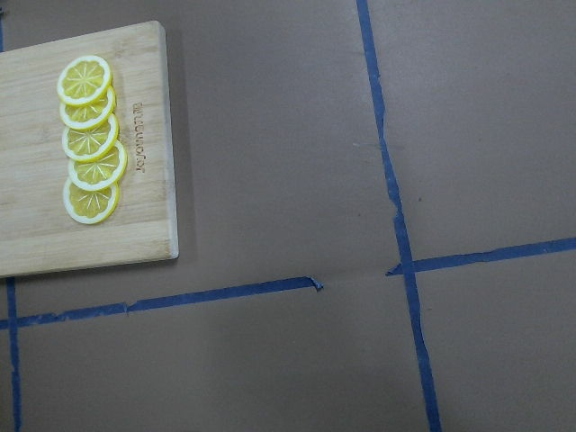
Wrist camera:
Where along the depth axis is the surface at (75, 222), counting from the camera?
Maybe 40.8 centimeters.

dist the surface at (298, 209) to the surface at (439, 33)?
That's roughly 21.0 centimeters.

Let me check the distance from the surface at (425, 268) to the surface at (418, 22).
Roughly 23.1 centimeters.

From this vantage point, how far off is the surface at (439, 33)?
Close to 38.7 centimeters.

